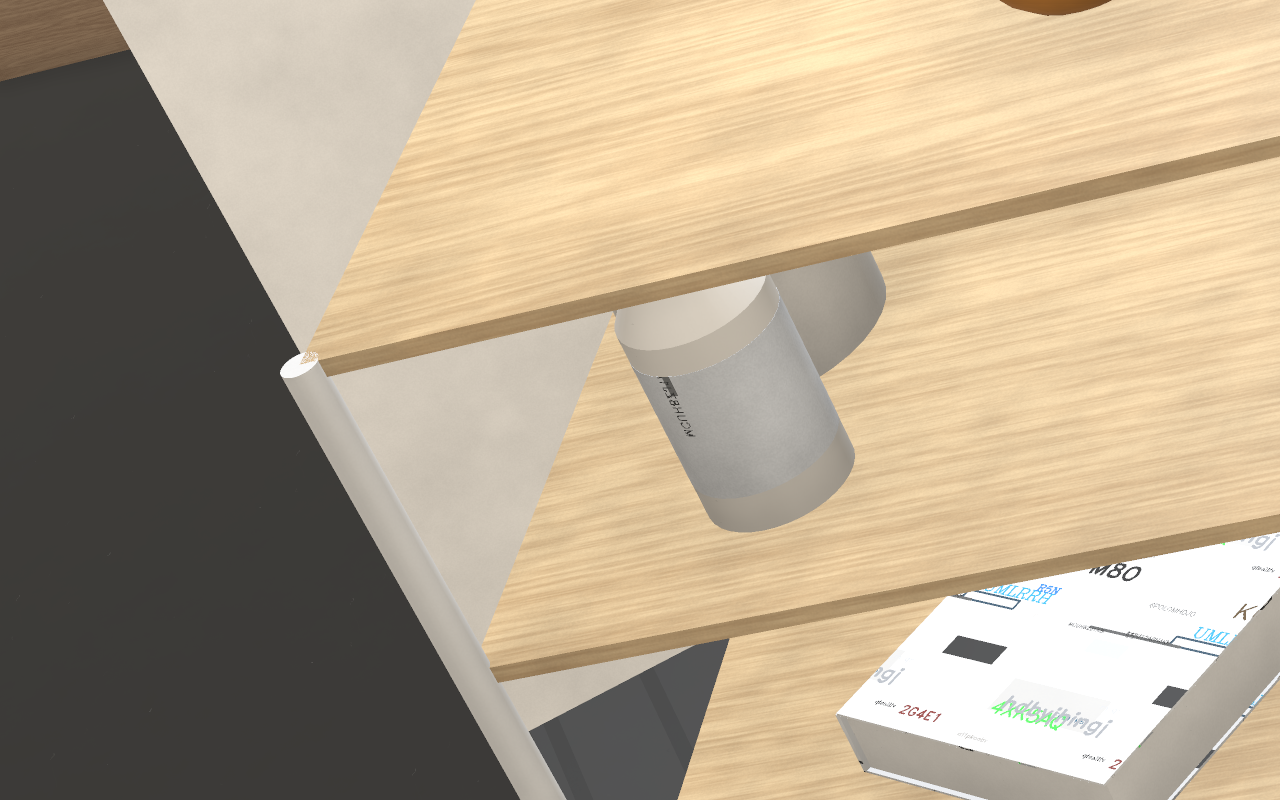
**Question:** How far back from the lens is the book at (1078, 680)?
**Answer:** 1.46 metres

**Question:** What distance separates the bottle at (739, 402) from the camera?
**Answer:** 1.39 metres

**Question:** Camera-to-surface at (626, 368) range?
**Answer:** 1.55 metres

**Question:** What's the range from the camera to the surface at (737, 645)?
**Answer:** 1.62 metres

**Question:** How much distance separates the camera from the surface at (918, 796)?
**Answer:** 1.49 metres

